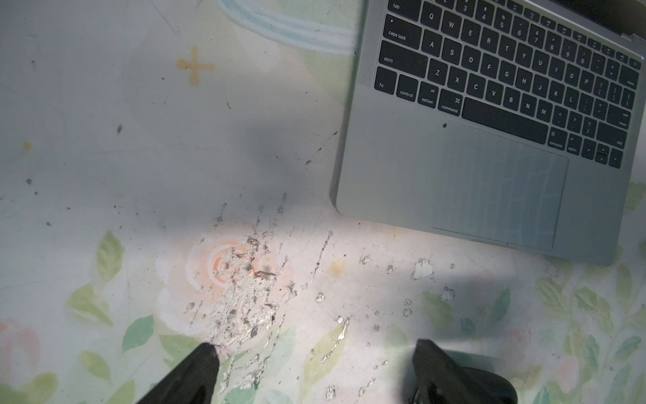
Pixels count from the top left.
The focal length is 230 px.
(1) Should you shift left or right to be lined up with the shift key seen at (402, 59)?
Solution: right
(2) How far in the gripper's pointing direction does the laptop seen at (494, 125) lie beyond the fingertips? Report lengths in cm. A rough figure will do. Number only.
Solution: 15
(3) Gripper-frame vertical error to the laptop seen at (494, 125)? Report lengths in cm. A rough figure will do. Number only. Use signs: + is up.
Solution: +7
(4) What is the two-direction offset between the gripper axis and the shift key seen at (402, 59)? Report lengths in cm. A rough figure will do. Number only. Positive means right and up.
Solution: (+7, +11)
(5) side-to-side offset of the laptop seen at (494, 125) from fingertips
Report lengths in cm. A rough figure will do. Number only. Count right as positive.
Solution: +16
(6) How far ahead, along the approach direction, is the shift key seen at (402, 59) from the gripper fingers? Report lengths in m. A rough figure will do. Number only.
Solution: 0.15
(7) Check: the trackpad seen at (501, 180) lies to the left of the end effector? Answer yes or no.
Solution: no
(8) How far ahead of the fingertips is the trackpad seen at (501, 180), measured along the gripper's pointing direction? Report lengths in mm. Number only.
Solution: 131
